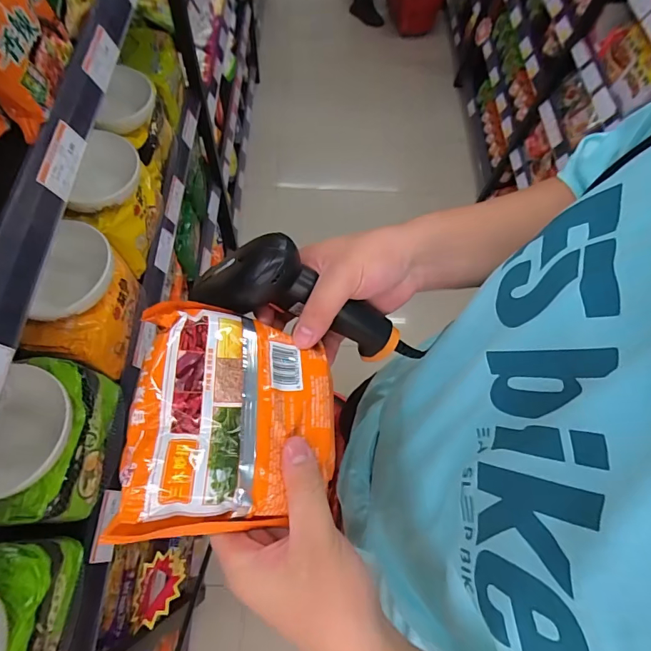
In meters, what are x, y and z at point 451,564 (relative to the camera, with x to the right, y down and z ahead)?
(0.085, 0.163, 0.292)

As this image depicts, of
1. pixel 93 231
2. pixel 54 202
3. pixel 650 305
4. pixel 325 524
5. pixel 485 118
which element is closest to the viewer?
pixel 650 305

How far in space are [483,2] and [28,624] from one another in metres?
2.700

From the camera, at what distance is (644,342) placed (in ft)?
0.662

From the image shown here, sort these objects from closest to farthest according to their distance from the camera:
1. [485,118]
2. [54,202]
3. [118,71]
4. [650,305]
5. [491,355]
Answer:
[650,305]
[491,355]
[54,202]
[118,71]
[485,118]

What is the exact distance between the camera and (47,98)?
45.0 cm

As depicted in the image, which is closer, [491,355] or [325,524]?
[325,524]

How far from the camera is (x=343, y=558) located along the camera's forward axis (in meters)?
0.253

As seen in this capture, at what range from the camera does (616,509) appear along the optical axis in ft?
0.619

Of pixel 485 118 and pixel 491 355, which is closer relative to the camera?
pixel 491 355

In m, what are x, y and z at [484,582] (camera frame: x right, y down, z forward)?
(0.090, 0.146, 0.246)

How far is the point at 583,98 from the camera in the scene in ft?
4.240

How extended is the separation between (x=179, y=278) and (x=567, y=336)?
96.1 centimetres

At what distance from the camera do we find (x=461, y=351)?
32.1cm

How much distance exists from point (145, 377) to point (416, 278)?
0.708 ft

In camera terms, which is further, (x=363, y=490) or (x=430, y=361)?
(x=363, y=490)

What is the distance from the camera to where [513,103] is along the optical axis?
1671 mm

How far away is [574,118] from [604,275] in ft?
4.665

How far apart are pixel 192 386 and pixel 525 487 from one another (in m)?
0.205

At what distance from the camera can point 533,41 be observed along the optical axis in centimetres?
152.9

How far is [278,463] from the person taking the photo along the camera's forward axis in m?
0.268

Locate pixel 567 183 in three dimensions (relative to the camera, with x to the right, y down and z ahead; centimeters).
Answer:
(22.6, -13.4, 38.9)

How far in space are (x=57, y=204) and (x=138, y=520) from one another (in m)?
0.401
